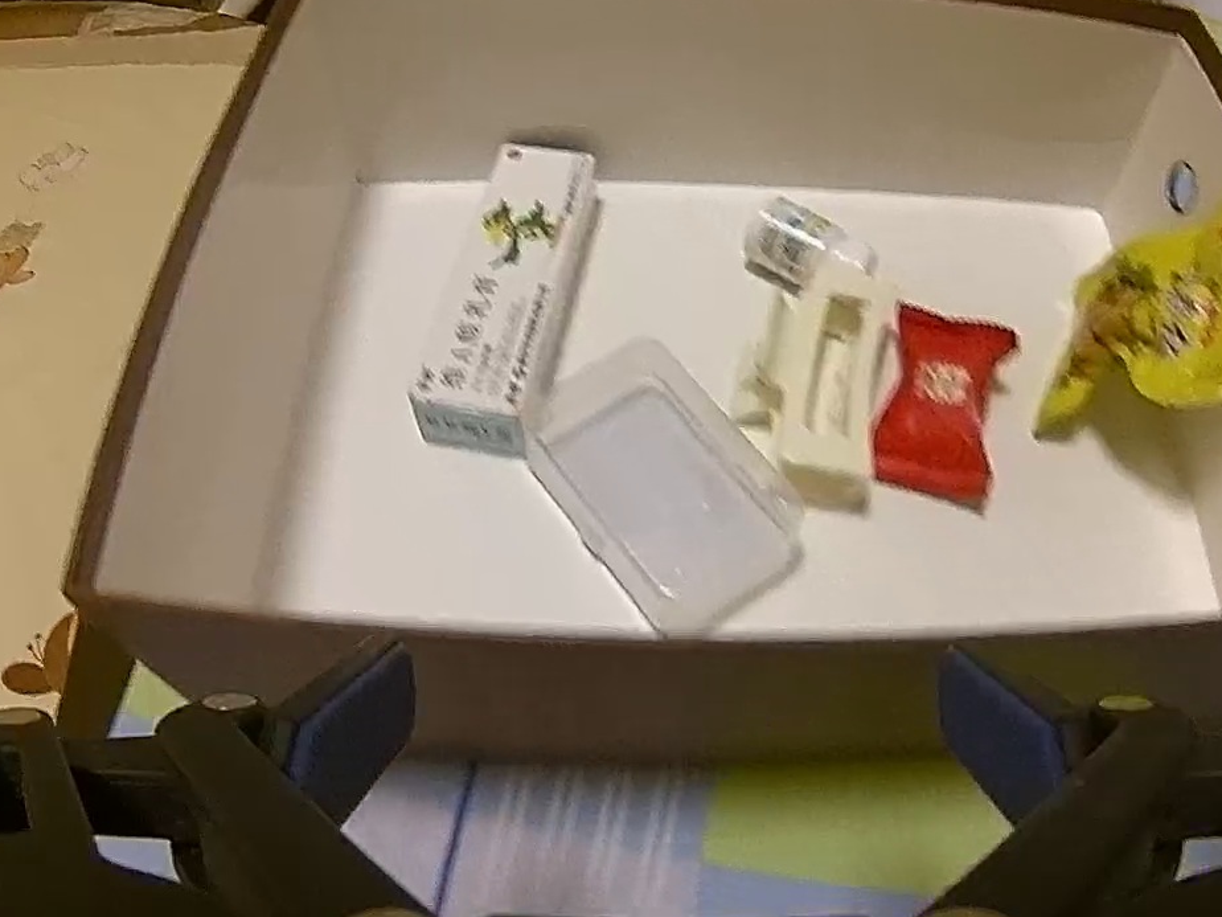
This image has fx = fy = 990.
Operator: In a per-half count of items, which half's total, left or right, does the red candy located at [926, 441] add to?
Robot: Right.
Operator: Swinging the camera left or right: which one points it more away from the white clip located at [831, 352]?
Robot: Left.
